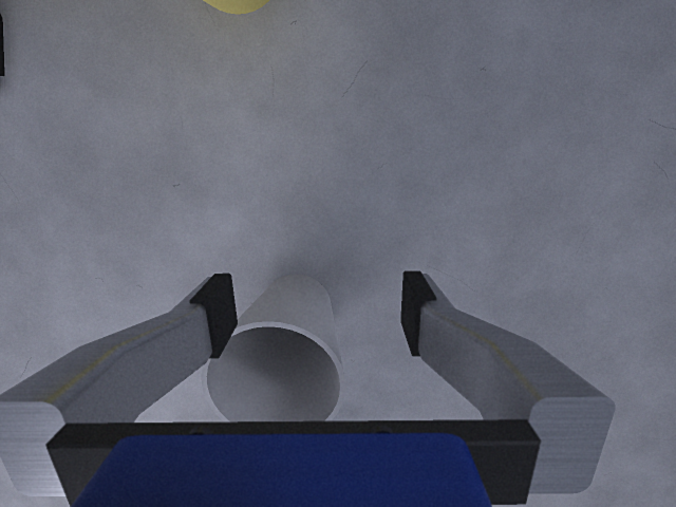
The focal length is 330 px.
sideways offset of the cup at 280,358 from fingertips (cm): 3.5 to the left
measured fingertip distance to the spot at 506,55 (cm): 20.0
the spot at 323,344 alignment move from the tool axis (cm): 0.1 to the right, 3.8 down
TCP lateral offset to the spot at 10,199 (cm): 23.6 to the left
